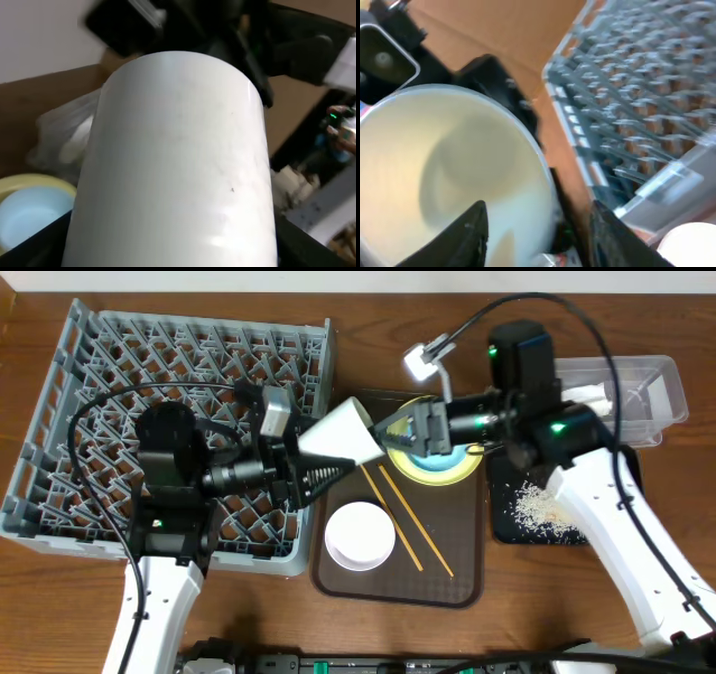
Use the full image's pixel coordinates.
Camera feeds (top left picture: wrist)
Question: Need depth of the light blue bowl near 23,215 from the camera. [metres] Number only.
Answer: 0.387

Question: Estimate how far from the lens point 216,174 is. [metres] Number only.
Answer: 0.068

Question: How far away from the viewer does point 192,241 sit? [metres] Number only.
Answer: 0.059

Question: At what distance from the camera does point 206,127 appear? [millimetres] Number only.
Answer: 74

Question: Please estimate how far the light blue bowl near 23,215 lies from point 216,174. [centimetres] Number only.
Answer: 43.2

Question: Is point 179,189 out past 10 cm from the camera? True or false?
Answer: False

